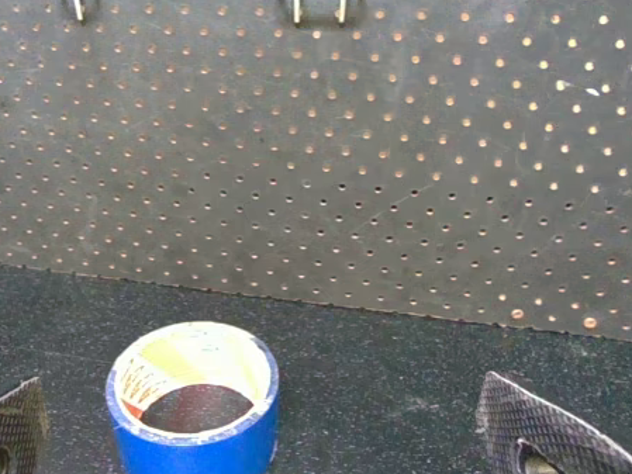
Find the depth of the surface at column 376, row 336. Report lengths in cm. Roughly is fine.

36 cm

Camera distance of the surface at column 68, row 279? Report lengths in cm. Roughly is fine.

39 cm

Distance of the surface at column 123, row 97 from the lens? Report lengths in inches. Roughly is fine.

13 in

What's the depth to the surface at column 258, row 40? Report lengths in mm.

307 mm

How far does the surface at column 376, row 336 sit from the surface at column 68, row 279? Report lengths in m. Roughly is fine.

0.27 m

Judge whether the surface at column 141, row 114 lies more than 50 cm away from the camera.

No

